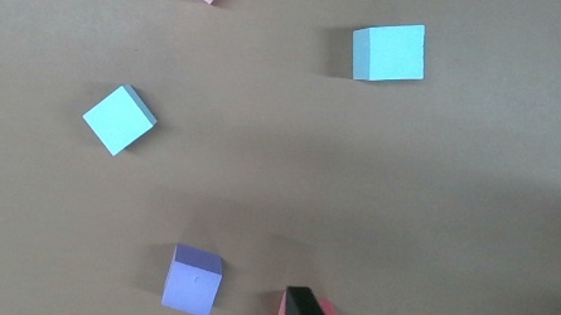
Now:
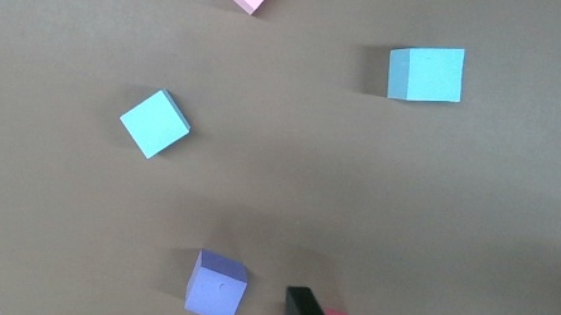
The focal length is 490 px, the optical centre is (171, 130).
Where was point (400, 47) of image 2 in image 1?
[362, 27]
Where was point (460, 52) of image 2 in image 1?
[420, 28]
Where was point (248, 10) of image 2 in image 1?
[207, 0]
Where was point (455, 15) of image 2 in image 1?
out of view
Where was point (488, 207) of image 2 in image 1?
[461, 183]
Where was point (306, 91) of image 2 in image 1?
[271, 77]
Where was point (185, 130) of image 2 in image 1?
[150, 124]
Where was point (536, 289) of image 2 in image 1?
[514, 262]
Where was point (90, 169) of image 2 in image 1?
[59, 170]
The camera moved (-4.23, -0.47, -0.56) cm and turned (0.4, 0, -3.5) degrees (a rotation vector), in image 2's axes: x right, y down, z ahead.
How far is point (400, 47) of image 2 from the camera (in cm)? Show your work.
In image 1: (362, 27)
Lens distortion: small
Without the rotation = (362, 27) rotated by (-0.4, 0, 3.5) degrees = (368, 42)
Parallax in x = 368 - 400 = -32 px
Pixels from centre = 368 - 171 = 197 px
Depth = (focal length × move right - pixels from centre × move ahead) / parallax = (490 × (-4.23) - 197 × (-0.56)) / (-32) = (-2072.7 - (-110.32)) / (-32) = -1962.38 / (-32) = 61.3 cm
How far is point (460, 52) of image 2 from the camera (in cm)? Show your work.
In image 1: (420, 28)
Lens distortion: small
Without the rotation = (420, 28) rotated by (-0.4, 0, 3.5) degrees = (425, 47)
Parallax in x = 425 - 460 = -35 px
Pixels from centre = 425 - 171 = 254 px
Depth = (focal length × move right - pixels from centre × move ahead) / parallax = (490 × (-4.23) - 254 × (-0.56)) / (-35) = (-2072.7 - (-142.24)) / (-35) = -1930.46 / (-35) = 55.2 cm
